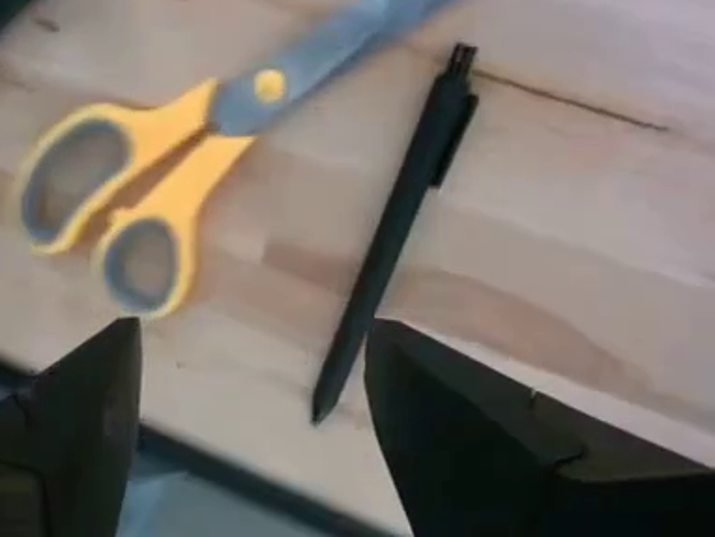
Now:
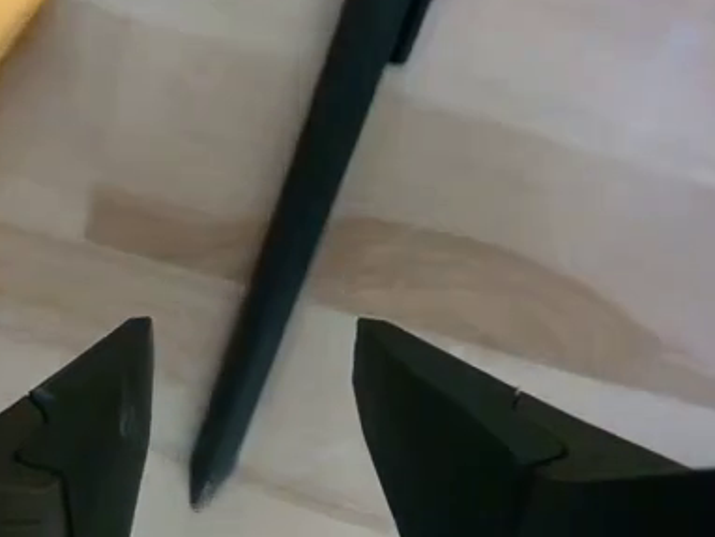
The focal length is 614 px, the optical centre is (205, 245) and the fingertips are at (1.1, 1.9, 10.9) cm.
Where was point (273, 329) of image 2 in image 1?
[362, 325]
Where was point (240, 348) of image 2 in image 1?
[344, 334]
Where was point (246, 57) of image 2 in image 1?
[354, 177]
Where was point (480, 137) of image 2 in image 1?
[490, 228]
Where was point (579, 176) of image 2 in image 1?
[557, 255]
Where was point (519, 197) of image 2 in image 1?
[520, 264]
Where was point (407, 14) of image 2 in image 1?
[440, 159]
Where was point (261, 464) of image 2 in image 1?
[353, 404]
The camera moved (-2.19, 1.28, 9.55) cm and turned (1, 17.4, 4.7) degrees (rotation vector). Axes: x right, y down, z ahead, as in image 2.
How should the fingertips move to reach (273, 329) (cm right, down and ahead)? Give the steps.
Match in image 1: (362, 325)
Lens distortion: small
Without the rotation = (362, 325) rotated by (-1, -17.4, -4.7) degrees = (179, 328)
Disparity in x = 179 - 273 = -94 px
Pixels from centre = 179 - 205 = -26 px
Depth = (focal length * move right - pixels from centre * move ahead) / disparity = (614 * (-2.19) - (-26) * 9.55) / (-94) = (-1344.66 - (-248.3)) / (-94) = -1096.36 / (-94) = 11.7 cm
Right of the camera = (x - centre x) * depth / focal length = (273 - 205) * 11.7 / 614 = 1.3 cm
Down from the camera = (y - centre y) * depth / focal length = (329 - 245) * 11.7 / 614 = 1.6 cm
Offset = (right, down, depth) - fingertips = (1.3, 1.6, 11.7) - (1.1, 1.9, 10.9) = (0.2, -0.3, 0.8) cm
If I closed now, would that point be between the fingertips? maybe
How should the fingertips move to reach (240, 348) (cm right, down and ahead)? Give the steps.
Match in image 1: (344, 334)
Lens distortion: small
Without the rotation = (344, 334) rotated by (-1, -17.4, -4.7) degrees = (163, 339)
Disparity in x = 163 - 240 = -77 px
Pixels from centre = 163 - 205 = -42 px
Depth = (focal length * move right - pixels from centre * move ahead) / disparity = (614 * (-2.19) - (-42) * 9.55) / (-77) = (-1344.66 - (-401.1)) / (-77) = -943.56 / (-77) = 12.3 cm
Right of the camera = (x - centre x) * depth / focal length = (240 - 205) * 12.3 / 614 = 0.7 cm
Down from the camera = (y - centre y) * depth / focal length = (348 - 245) * 12.3 / 614 = 2.1 cm
Offset = (right, down, depth) - fingertips = (0.7, 2.1, 12.3) - (1.1, 1.9, 10.9) = (-0.4, 0.2, 1.4) cm
If I closed now, would that point be between the fingertips? maybe
